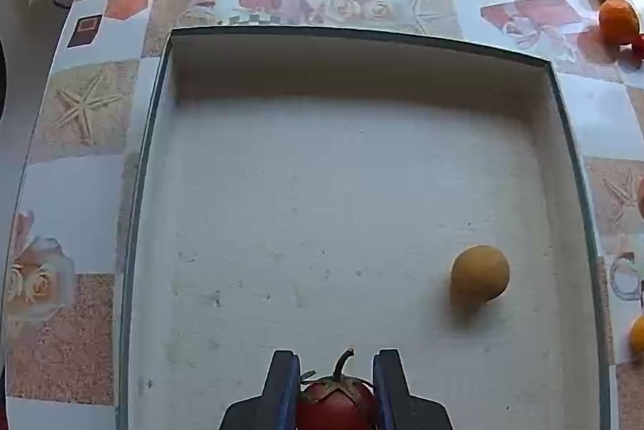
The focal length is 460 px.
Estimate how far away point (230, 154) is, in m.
0.221
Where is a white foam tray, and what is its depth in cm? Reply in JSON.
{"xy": [317, 179], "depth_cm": 22.2}
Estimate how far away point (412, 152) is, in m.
0.232
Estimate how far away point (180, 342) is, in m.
0.195
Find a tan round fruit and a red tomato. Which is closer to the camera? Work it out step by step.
Tan round fruit: pixel (478, 269), depth ≈ 19.5 cm
Red tomato: pixel (334, 411), depth ≈ 10.5 cm
Depths: 10.5 < 19.5
Closer: red tomato
